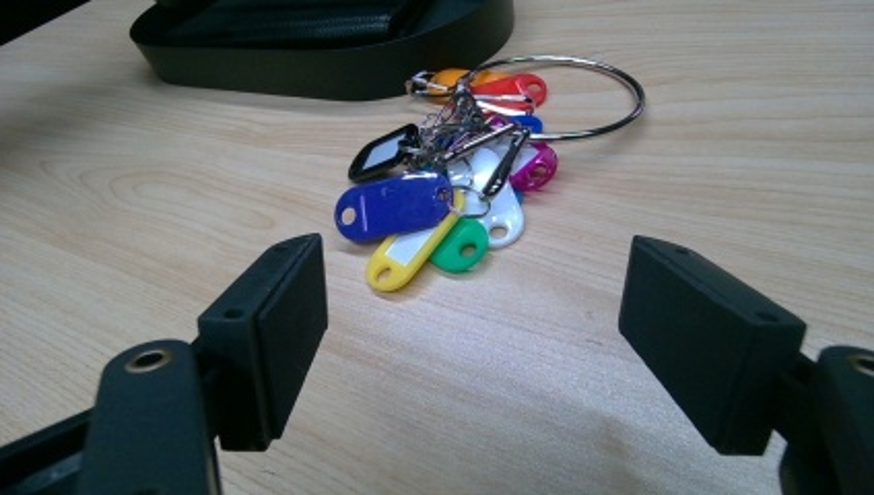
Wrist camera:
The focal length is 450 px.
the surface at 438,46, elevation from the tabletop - 2.1 centimetres
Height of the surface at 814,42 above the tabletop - 0.0 centimetres
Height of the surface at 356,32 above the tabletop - 1.6 centimetres
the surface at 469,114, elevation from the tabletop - 1.8 centimetres
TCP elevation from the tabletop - 3.5 centimetres
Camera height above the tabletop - 12.4 centimetres
